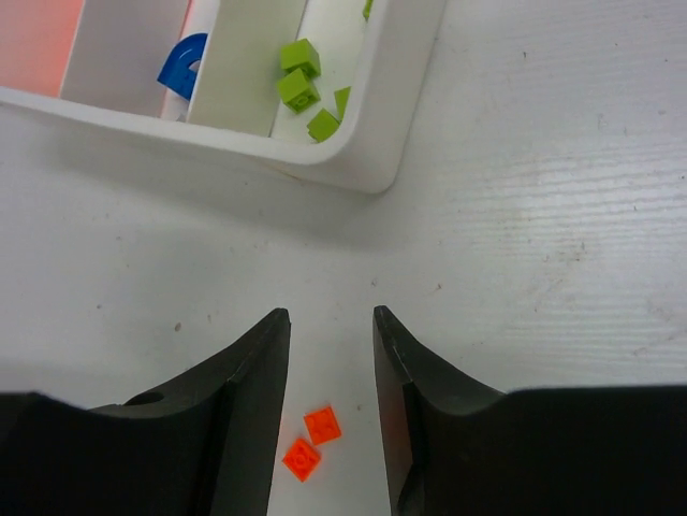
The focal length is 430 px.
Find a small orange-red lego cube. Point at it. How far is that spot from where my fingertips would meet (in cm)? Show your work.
Where the fingertips would meet: pixel (330, 316), depth ≈ 14.9 cm
Small orange-red lego cube: pixel (323, 427), depth ≈ 22.0 cm
Ahead = object depth − fingertip depth = 22.0 − 14.9 = 7.1 cm
Right of the fingertips ≈ -0.6 cm
Down from the fingertips ≈ 6.7 cm
Distance = √(ahead² + right² + down²) = √(7.1² + (-0.6)² + 6.7²) = 9.8 cm
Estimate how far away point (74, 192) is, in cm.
30.5
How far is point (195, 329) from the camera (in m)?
0.256
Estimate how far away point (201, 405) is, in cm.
6.7
